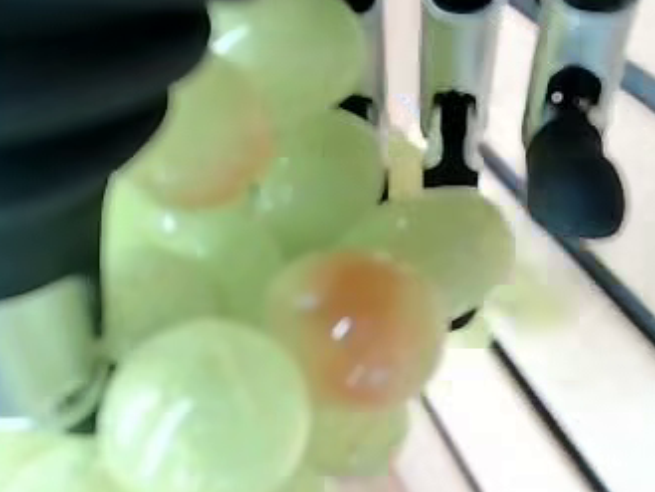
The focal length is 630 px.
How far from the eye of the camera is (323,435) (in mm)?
95

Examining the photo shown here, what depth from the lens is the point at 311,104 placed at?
111 millimetres

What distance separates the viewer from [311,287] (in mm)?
90

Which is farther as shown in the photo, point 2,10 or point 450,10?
point 450,10

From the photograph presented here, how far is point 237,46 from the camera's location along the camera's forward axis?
103 millimetres

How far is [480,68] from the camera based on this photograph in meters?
0.14

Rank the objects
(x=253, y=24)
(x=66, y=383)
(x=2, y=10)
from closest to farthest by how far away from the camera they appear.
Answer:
1. (x=2, y=10)
2. (x=66, y=383)
3. (x=253, y=24)

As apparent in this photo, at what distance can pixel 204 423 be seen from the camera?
0.242ft

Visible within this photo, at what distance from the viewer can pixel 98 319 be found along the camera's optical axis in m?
0.08

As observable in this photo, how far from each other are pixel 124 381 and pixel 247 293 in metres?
0.03

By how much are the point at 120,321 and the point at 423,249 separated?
0.167ft

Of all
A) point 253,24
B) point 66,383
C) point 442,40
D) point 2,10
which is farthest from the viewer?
point 442,40

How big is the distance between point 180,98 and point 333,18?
0.04 meters

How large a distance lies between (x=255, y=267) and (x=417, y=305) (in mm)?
27

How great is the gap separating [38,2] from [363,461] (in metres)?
0.08

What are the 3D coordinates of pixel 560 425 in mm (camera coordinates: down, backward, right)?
(84, -284, 109)

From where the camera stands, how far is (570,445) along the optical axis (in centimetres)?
27.9

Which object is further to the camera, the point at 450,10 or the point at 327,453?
the point at 450,10

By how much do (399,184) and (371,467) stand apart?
64mm

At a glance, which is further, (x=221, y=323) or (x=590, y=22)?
(x=590, y=22)

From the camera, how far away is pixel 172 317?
8.8cm

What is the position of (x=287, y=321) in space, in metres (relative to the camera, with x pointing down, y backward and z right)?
(0.011, -0.090, -0.006)

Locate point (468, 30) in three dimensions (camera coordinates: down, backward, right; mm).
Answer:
(-43, -126, 28)
